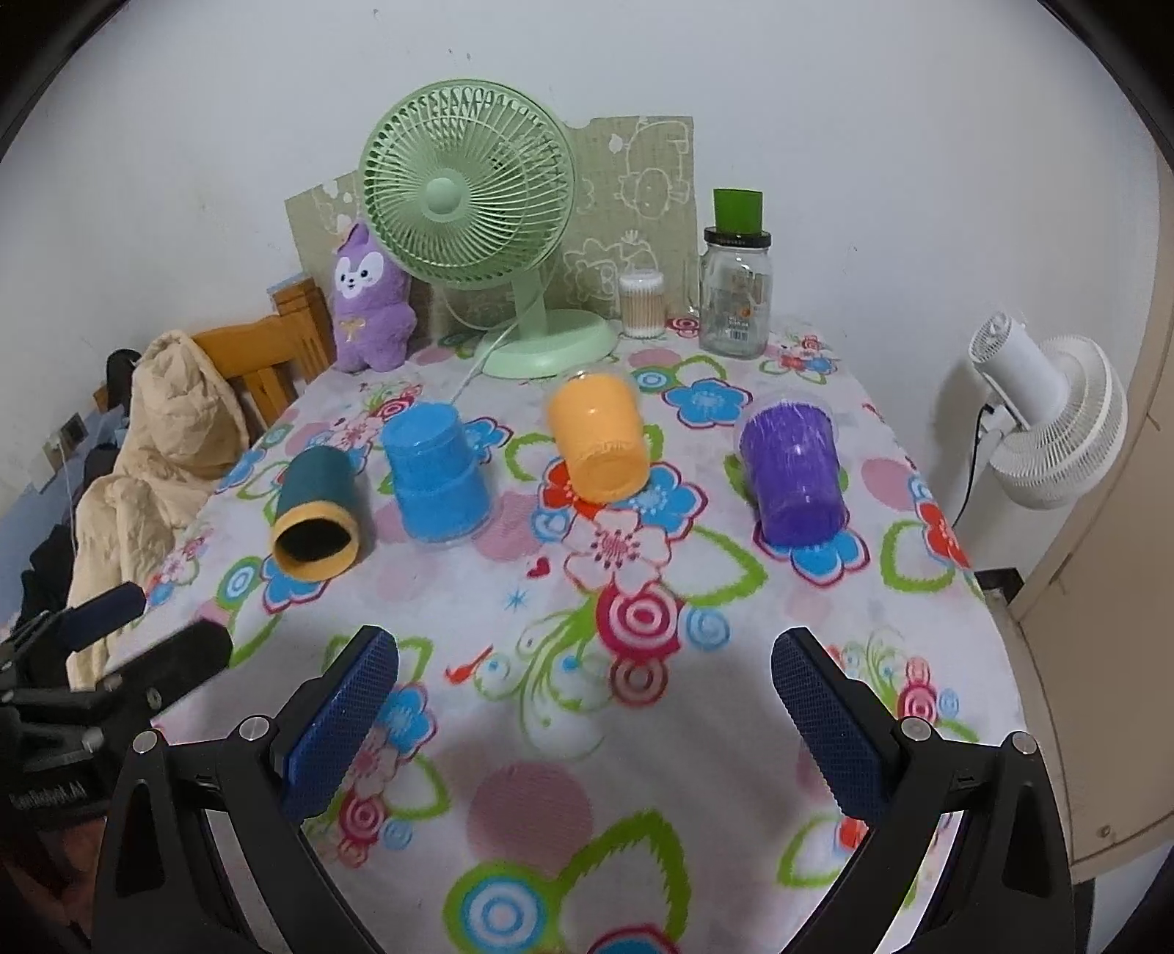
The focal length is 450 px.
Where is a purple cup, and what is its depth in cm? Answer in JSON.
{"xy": [789, 442], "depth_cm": 25.3}
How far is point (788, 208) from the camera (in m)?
0.45
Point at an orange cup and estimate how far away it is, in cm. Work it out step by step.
Position in the image: (593, 412)
Endpoints: (583, 371), (614, 501)
Size in the image = √((614 − 583)² + (501 − 371)²) = 134 px
Real size ≈ 9.5 cm
Distance = focal length × real size ÷ size in the image = 450 × 9.5 ÷ 134 = 31.9 cm
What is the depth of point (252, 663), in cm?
23.4
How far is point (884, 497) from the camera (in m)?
0.29
